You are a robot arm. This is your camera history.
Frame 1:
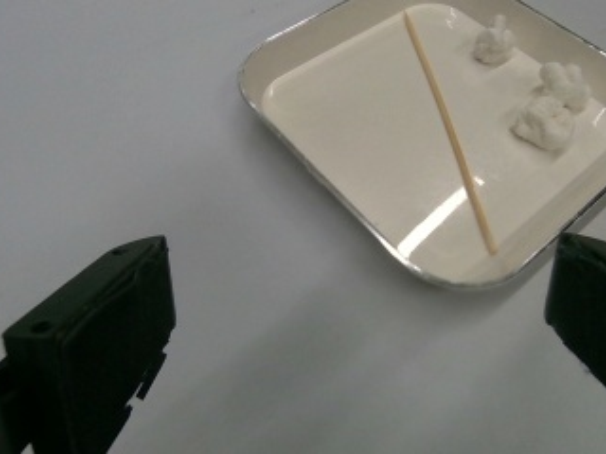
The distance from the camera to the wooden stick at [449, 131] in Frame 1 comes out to 18.8 centimeters.
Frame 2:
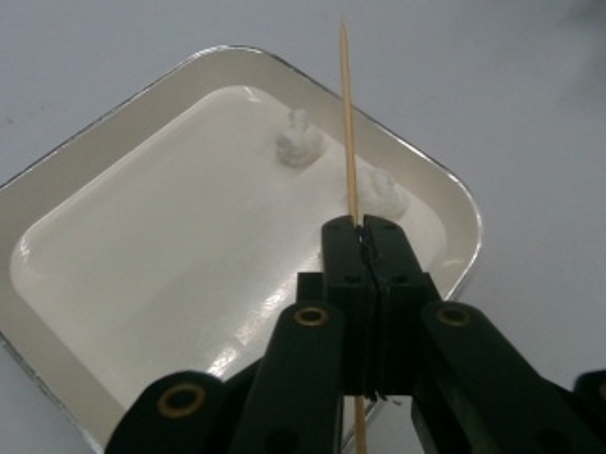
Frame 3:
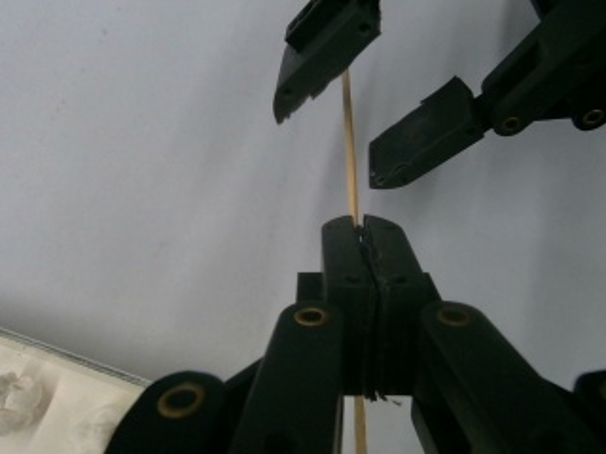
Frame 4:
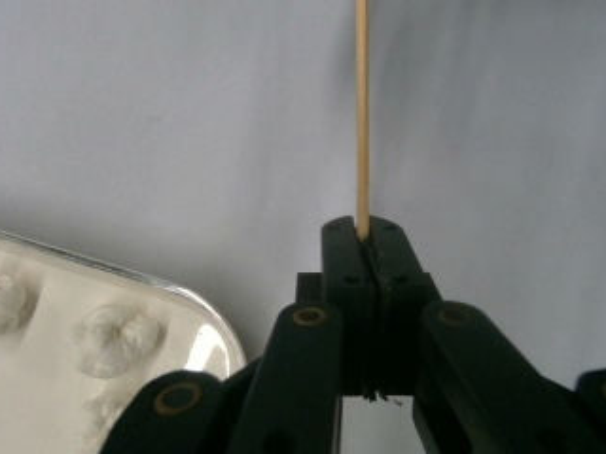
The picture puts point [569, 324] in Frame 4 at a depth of 13.2 centimeters.
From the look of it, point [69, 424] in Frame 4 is 13.8 centimeters from the camera.
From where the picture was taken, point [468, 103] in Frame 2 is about 20.6 centimeters away.
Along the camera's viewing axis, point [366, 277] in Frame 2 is 8.3 centimeters out.
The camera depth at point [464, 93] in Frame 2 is 20.9 centimeters.
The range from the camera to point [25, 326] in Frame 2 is 14.4 centimeters.
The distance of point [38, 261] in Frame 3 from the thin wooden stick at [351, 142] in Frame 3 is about 14.3 centimeters.
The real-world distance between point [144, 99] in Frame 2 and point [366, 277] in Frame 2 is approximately 14.1 centimeters.
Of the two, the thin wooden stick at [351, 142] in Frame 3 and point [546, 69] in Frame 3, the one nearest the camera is point [546, 69] in Frame 3.
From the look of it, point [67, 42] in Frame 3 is 20.8 centimeters from the camera.
